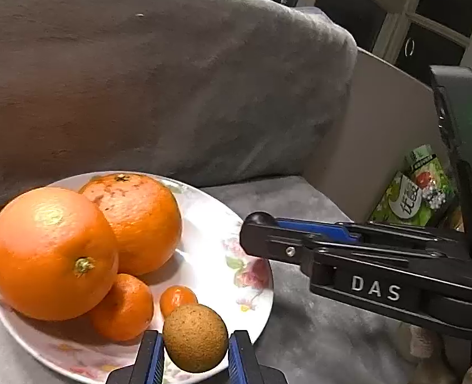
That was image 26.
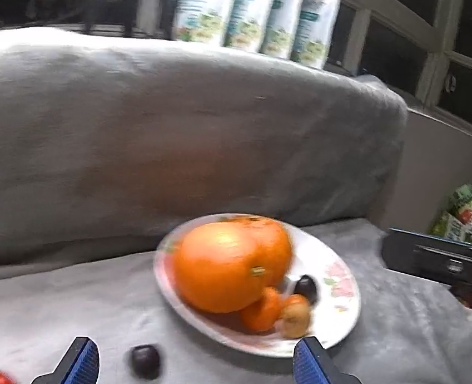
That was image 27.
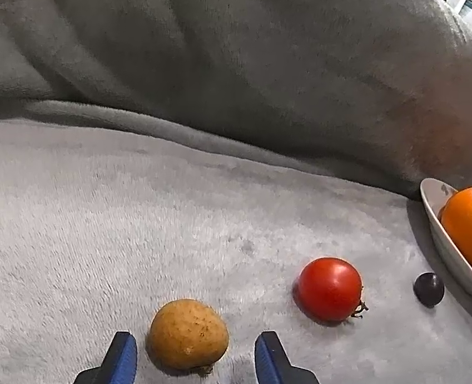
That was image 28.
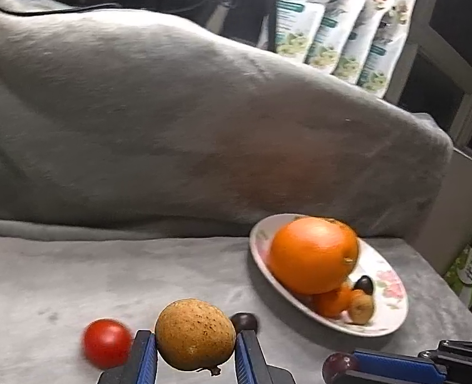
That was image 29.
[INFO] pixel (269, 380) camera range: 8 centimeters
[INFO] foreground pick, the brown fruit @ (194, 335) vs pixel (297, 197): The brown fruit @ (194, 335)
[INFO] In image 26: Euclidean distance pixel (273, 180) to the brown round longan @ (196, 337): 30 centimeters
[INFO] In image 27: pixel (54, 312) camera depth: 23 centimeters
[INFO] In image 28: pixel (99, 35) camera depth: 19 centimeters
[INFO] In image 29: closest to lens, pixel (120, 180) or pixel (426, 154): Pixel (120, 180)
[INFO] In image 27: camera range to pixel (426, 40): 155 centimeters
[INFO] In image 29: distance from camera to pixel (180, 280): 28 centimeters
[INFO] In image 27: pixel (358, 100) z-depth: 39 centimeters
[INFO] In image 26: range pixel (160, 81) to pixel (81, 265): 17 centimeters
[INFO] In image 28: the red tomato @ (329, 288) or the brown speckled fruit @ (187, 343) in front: The brown speckled fruit
